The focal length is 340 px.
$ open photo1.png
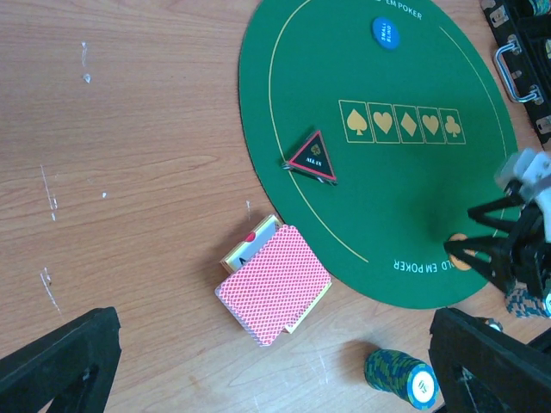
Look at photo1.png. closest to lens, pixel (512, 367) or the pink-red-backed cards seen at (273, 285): pixel (512, 367)
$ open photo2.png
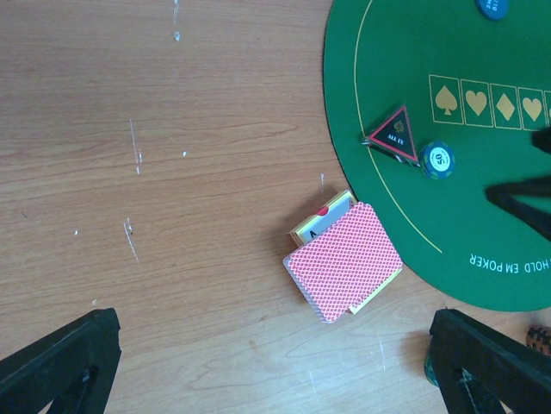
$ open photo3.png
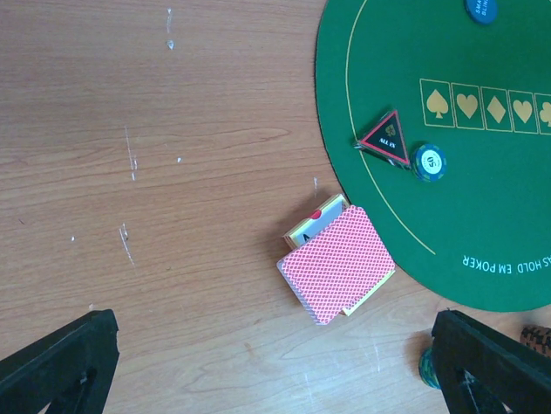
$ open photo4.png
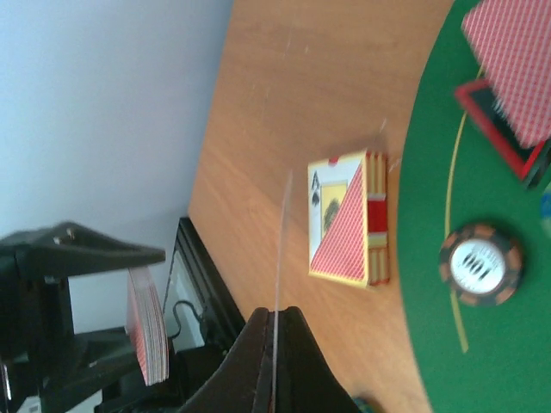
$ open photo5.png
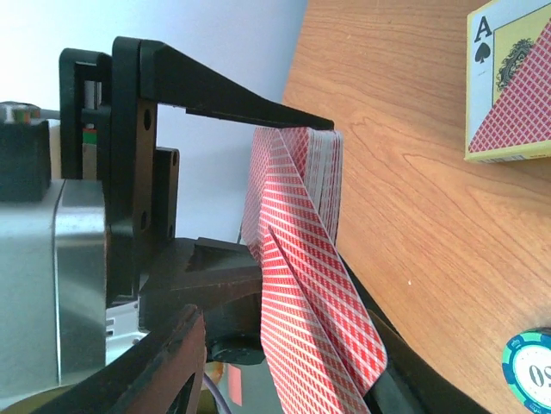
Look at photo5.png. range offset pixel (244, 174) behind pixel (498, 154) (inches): 16.9
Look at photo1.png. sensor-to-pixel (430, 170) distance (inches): 17.8
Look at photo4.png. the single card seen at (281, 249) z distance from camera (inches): 13.7
